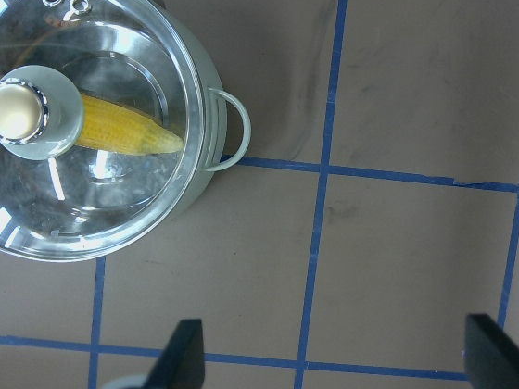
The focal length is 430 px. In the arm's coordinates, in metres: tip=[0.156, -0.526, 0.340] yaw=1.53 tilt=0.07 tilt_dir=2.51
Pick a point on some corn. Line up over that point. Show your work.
Corn: pixel (140, 126)
Going straight down, the gripper lands at: (299, 206)
Gap right in the picture ≈ -0.150 m
Gap up in the picture ≈ 0.090 m
Picture right, in the arm's axes = (cos(yaw), sin(yaw)) = (cos(1.53), sin(1.53)) = (0.041, 0.999)
Picture up, in the arm's axes = (-sin(yaw), cos(yaw)) = (-0.999, 0.041)
Move = gap right * picture right + gap up * picture up = -0.150 * (0.041, 0.999) + 0.090 * (-0.999, 0.041) = (-0.096, -0.146) m
Target = tip + move = (0.156, -0.526) + (-0.096, -0.146) = (0.060, -0.672) m
Distance to move = sqrt((-0.096)^2 + (-0.146)^2) = 0.175 m
Lined up before moving (within 0.02 m)? 0.175 >= 0.02, so no
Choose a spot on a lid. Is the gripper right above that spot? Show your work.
Lid: pixel (103, 195)
Going straight down, the gripper lands at: (299, 206)
Gap right in the picture ≈ -0.192 m
Gap up in the picture ≈ 0.024 m
Picture right, in the arm's axes = (cos(yaw), sin(yaw)) = (cos(1.53), sin(1.53)) = (0.041, 0.999)
Picture up, in the arm's axes = (-sin(yaw), cos(yaw)) = (-0.999, 0.041)
Move = gap right * picture right + gap up * picture up = -0.192 * (0.041, 0.999) + 0.024 * (-0.999, 0.041) = (-0.032, -0.191) m
Target = tip + move = (0.156, -0.526) + (-0.032, -0.191) = (0.124, -0.717) m
Distance to move = sqrt((-0.032)^2 + (-0.191)^2) = 0.194 m
Lined up (within 0.02 m)? 0.194 >= 0.02, so no
